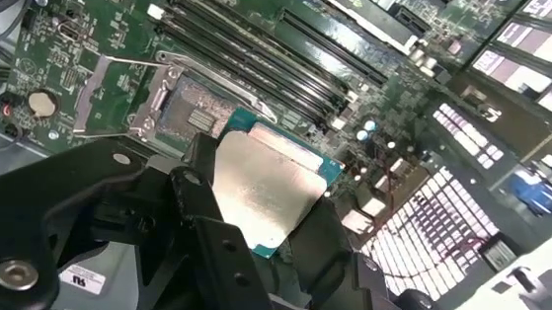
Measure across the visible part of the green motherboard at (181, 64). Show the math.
Actual span: about 33.1 cm
Endpoints: (14, 64), (465, 64)
Apparent span = 465 - 14 = 451 px
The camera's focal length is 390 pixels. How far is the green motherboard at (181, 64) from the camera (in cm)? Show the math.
Distance = focal length * actual span / apparent span = 390 * 33.1 / 451 = 28.6 cm
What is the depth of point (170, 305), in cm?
7.7
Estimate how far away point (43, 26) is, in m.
0.275
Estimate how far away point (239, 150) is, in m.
0.135
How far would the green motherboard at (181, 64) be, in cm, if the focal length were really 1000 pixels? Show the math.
Distance = focal length * actual span / apparent span = 1000 * 33.1 / 451 = 73.4 cm
